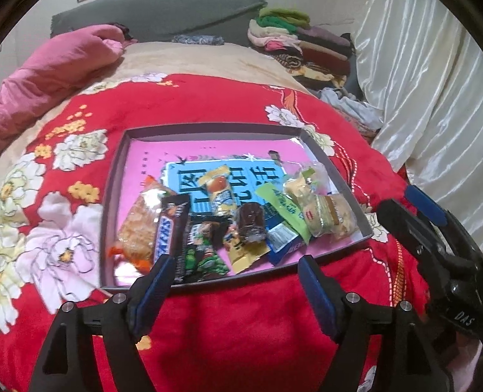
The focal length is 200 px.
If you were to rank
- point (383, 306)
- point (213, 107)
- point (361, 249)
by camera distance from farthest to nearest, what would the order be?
point (213, 107), point (361, 249), point (383, 306)

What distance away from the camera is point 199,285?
0.464 ft

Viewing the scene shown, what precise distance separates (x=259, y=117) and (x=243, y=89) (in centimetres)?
16.6

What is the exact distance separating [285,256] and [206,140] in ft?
0.69

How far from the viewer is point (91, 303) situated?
11.4cm

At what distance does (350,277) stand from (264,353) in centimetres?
13.1

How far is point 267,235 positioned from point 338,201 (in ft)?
0.36

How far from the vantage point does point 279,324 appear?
0.16 metres

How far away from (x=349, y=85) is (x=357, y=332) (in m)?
1.93

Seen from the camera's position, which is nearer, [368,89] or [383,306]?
[383,306]

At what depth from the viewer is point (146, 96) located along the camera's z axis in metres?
0.38

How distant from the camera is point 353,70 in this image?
1.32 metres

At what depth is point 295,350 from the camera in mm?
142

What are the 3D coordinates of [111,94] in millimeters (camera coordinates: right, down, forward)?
(-317, -256, 366)

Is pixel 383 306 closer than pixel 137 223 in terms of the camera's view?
Yes

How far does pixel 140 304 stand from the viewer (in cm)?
6.7

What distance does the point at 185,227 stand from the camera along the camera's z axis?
161mm

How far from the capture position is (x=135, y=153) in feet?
0.82

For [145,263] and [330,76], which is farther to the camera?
[330,76]

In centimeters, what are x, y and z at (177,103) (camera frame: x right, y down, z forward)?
(-13.7, -19.9, 37.9)

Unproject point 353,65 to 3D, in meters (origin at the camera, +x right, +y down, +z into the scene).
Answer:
(1.019, -1.196, 1.295)

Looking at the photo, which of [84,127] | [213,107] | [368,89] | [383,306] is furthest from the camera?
[368,89]

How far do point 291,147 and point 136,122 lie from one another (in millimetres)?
283
